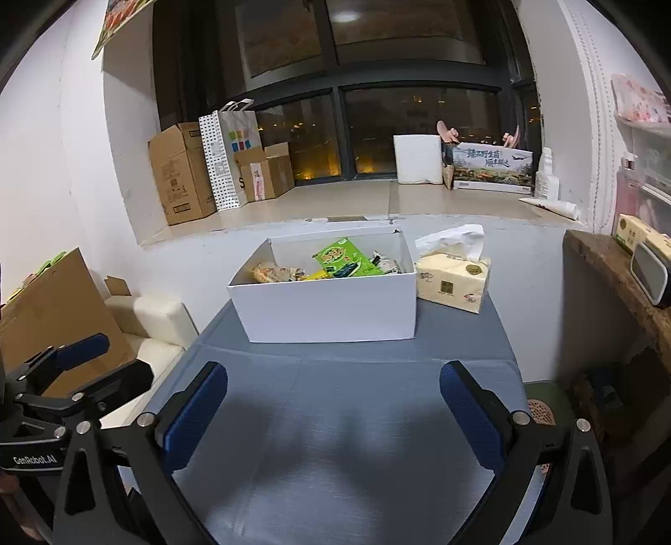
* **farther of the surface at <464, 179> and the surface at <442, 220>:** The surface at <464, 179>
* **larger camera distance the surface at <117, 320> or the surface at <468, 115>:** The surface at <117, 320>
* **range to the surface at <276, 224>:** 620 millimeters
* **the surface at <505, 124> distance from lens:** 705 millimeters
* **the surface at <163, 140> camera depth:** 706 millimeters
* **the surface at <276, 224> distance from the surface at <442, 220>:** 395 millimeters
